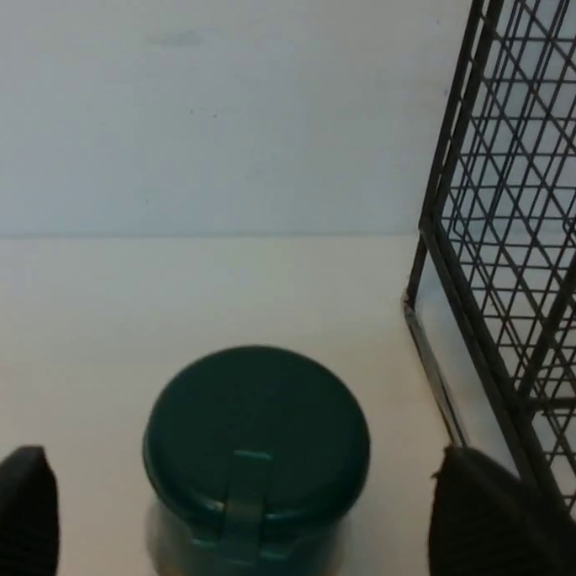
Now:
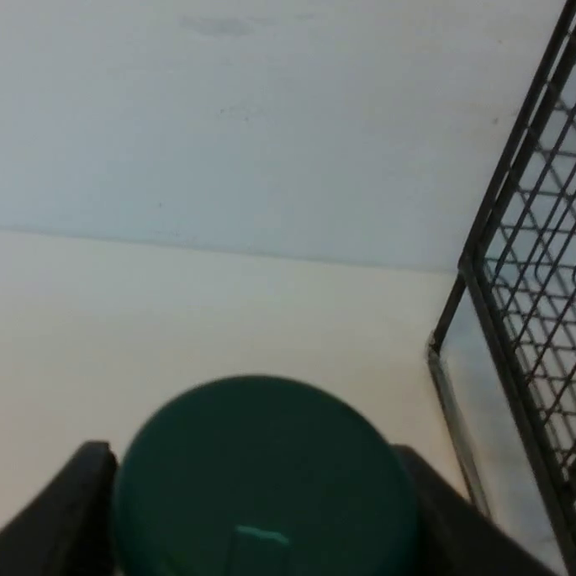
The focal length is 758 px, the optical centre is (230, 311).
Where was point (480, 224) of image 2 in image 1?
[433, 188]
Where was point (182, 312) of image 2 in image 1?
[174, 296]
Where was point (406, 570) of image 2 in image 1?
on the gripper
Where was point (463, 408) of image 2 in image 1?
[437, 354]
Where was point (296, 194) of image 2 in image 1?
[267, 177]
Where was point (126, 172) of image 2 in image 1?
[110, 174]
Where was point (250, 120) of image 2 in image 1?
[216, 114]
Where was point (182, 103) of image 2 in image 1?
[152, 106]
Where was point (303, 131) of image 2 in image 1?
[265, 119]
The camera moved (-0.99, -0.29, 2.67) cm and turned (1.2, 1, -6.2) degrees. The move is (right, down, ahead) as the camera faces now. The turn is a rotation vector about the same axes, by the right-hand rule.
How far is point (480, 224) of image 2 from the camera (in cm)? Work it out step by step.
Match in image 1: (433, 188)
Lens distortion: small
Without the rotation = (433, 188) rotated by (-1.2, -1, 6.2) degrees = (429, 226)
Parallax in x = 429 - 480 = -51 px
Pixels from centre = 429 - 230 = 199 px
Depth = (focal length × move right - pixels from centre × move ahead) / parallax = (758 × (-0.99) - 199 × 2.67) / (-51) = (-750.42 - 531.33) / (-51) = -1281.75 / (-51) = 25.1 cm
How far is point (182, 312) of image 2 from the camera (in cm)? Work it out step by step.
Match in image 1: (174, 296)
Lens distortion: small
Without the rotation = (174, 296) rotated by (-1.2, -1, 6.2) degrees = (162, 305)
Parallax in x = 162 - 182 = -20 px
Pixels from centre = 162 - 230 = -68 px
Depth = (focal length × move right - pixels from centre × move ahead) / parallax = (758 × (-0.99) - (-68) × 2.67) / (-20) = (-750.42 - (-181.56)) / (-20) = -568.86 / (-20) = 28.4 cm
